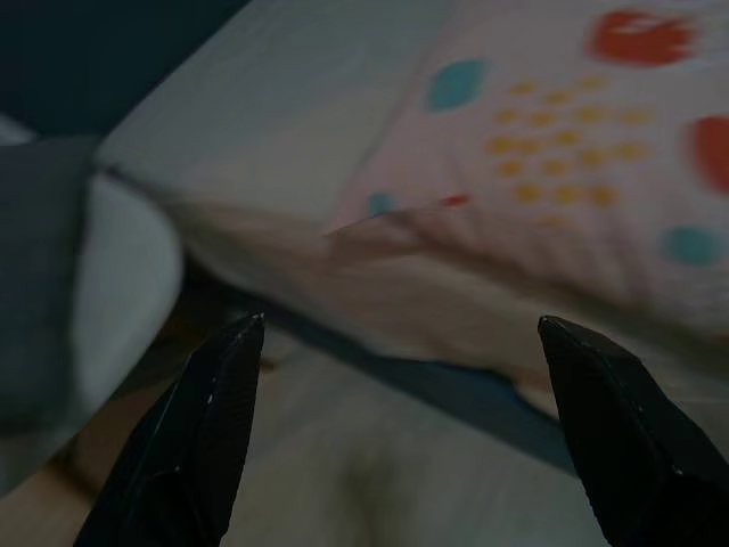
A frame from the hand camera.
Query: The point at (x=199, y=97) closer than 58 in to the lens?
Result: Yes
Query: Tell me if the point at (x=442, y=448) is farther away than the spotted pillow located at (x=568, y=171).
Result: Yes
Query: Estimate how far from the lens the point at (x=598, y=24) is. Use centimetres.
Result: It's roughly 33.1 cm from the lens.
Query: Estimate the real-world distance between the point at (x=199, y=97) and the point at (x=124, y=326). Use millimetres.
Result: Around 447 mm.
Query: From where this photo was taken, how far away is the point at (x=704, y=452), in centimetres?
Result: Roughly 6.9 cm from the viewpoint.
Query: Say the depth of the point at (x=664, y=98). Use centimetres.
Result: I'd say 28.8 cm.
